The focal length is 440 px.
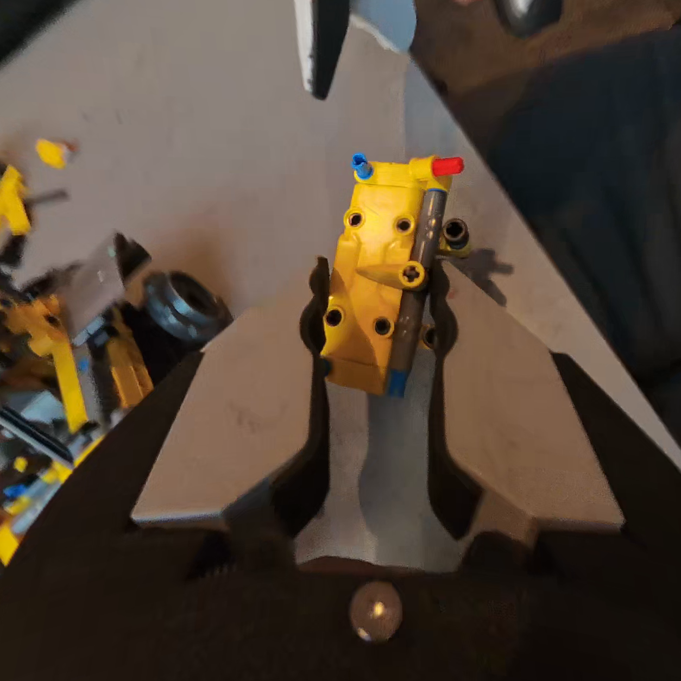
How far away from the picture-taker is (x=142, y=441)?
0.079 metres

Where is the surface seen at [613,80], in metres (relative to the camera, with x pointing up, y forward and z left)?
(0.162, 0.241, -0.170)

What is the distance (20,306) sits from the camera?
16.9cm

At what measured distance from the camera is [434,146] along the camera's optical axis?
0.622 feet

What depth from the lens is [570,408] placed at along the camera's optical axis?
78mm

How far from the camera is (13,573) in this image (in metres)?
0.064

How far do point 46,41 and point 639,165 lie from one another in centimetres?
52.9

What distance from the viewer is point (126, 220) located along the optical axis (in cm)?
28.0

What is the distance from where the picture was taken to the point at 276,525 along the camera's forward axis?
7.3cm

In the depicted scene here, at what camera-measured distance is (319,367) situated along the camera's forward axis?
0.095 meters

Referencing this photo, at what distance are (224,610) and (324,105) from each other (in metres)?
0.237

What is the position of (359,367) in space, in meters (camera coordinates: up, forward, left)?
(-0.007, 0.132, -0.007)

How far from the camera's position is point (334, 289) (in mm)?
137

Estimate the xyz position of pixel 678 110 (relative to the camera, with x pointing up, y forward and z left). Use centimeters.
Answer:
(13.0, 21.6, -19.0)
